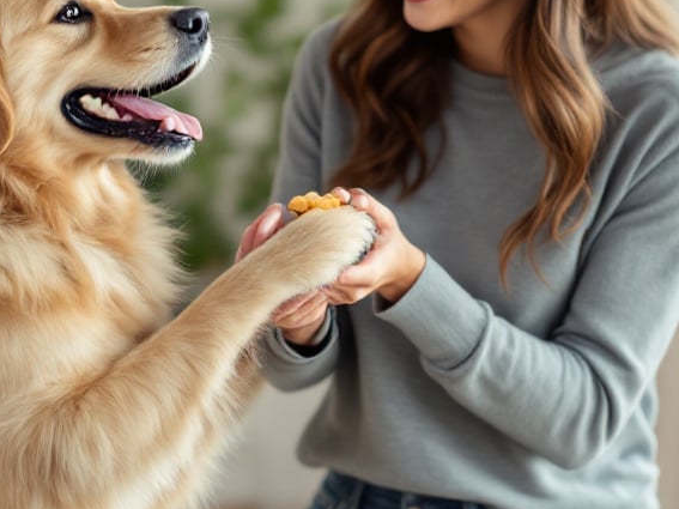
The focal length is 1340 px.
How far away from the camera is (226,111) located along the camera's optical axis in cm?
404

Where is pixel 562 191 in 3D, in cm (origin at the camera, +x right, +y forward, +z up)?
(26, 163, 8)

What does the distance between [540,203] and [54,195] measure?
0.59 metres

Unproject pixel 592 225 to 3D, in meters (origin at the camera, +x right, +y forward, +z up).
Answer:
(0.31, 1.70, 0.04)

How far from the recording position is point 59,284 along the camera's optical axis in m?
1.53

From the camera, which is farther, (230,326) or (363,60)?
(363,60)

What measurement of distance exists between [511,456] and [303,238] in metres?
0.41

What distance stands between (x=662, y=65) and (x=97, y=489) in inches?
33.9

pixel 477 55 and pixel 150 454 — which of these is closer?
pixel 150 454

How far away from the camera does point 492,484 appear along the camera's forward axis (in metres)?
1.62

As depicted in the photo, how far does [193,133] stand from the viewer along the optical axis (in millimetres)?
1605

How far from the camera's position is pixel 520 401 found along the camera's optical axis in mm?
1563

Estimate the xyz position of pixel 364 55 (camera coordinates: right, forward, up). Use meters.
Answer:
(0.03, 1.82, 0.27)

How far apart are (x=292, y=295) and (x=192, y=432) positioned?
0.63ft

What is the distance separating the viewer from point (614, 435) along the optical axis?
1.65 m

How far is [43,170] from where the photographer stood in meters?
1.59

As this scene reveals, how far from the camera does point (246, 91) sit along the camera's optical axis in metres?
4.12

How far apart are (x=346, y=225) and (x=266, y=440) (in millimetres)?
2975

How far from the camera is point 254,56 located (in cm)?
417

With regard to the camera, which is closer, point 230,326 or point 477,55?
point 230,326

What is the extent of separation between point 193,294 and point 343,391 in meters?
1.70
